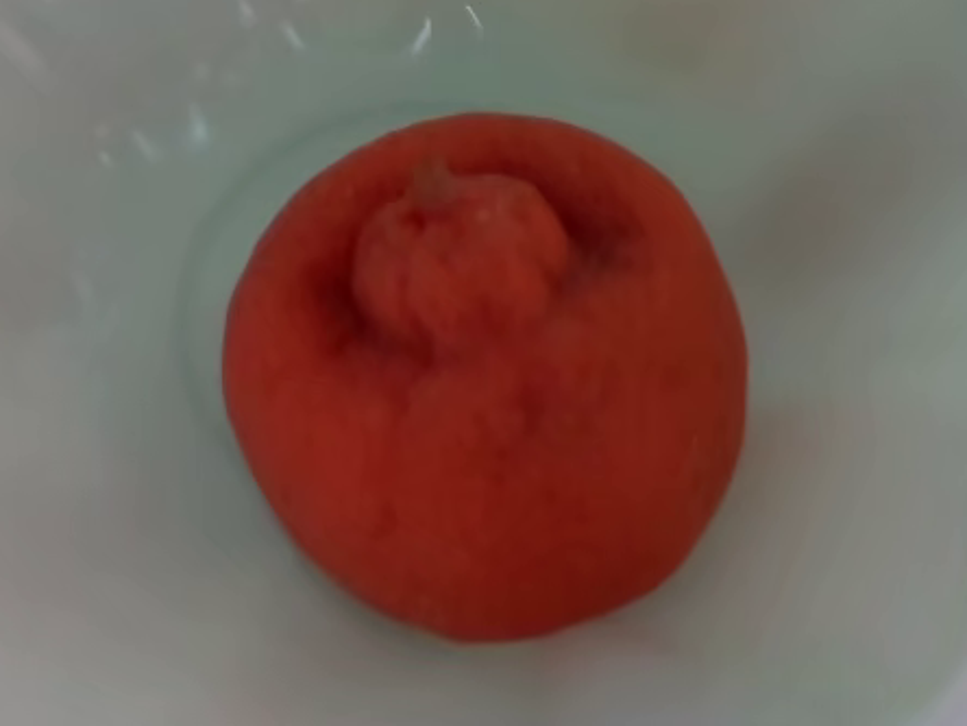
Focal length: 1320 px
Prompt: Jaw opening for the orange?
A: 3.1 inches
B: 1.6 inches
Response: A

